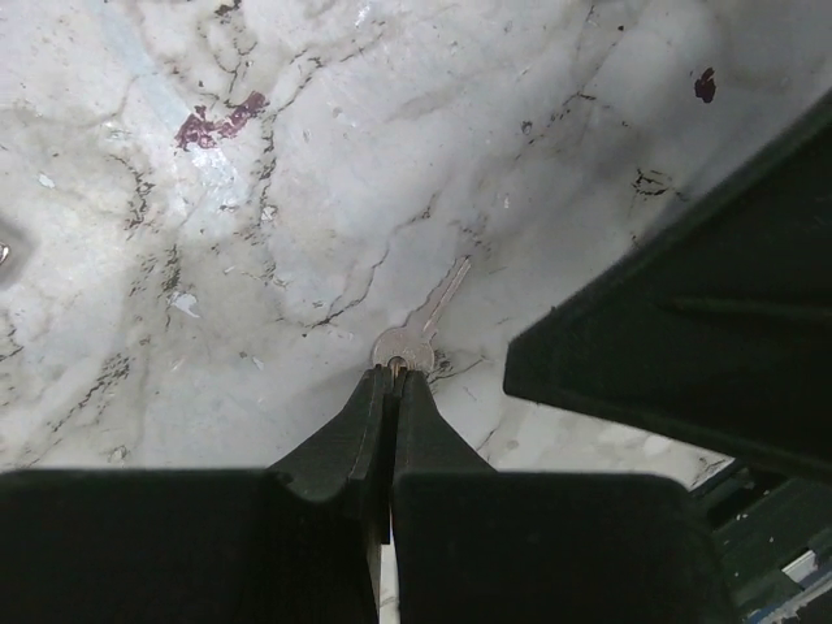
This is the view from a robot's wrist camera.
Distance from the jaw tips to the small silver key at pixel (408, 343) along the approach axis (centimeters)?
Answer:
1.7 cm
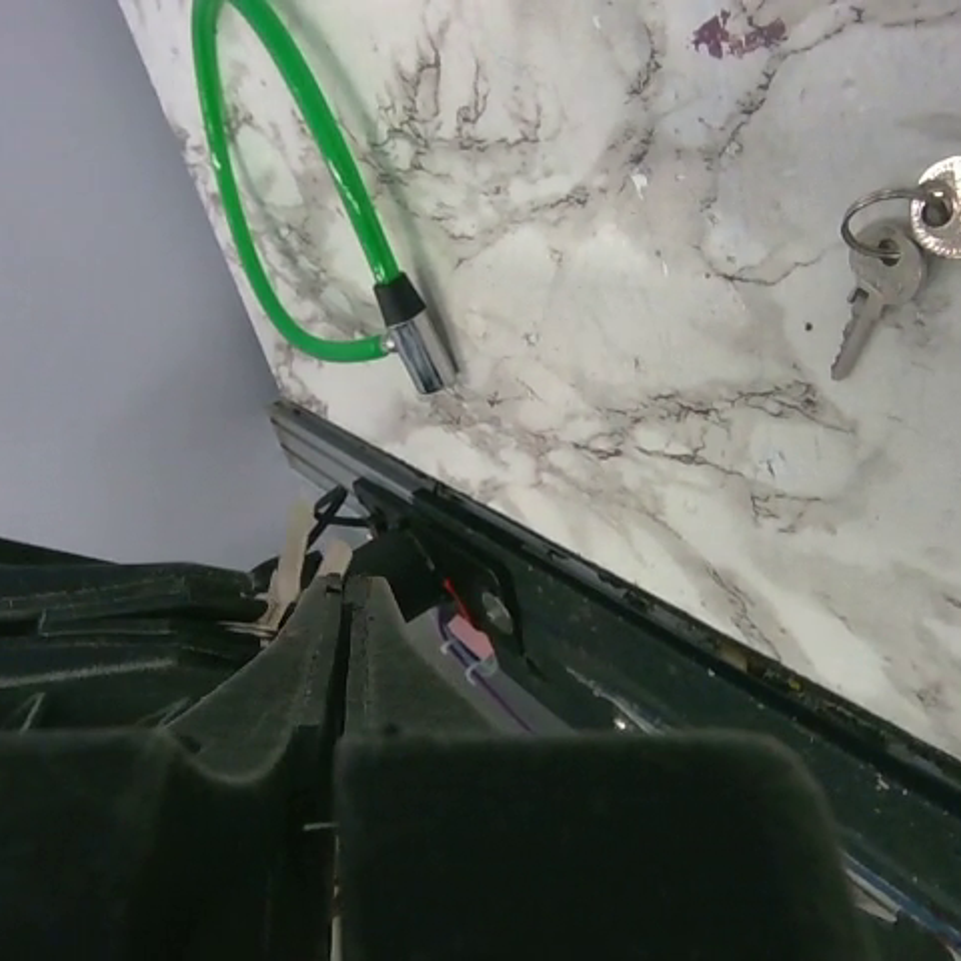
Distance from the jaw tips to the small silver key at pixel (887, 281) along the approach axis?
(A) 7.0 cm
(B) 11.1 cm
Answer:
(A) 7.0 cm
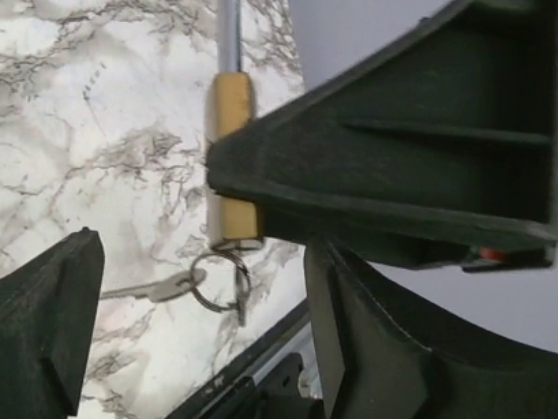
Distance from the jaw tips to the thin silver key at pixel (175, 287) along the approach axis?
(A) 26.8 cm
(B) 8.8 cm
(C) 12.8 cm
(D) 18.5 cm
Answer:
(C) 12.8 cm
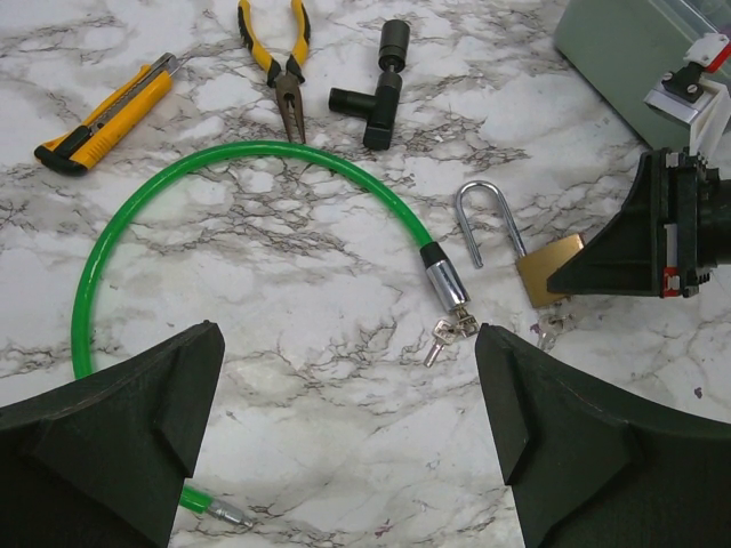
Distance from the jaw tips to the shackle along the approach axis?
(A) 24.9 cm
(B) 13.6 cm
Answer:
(A) 24.9 cm
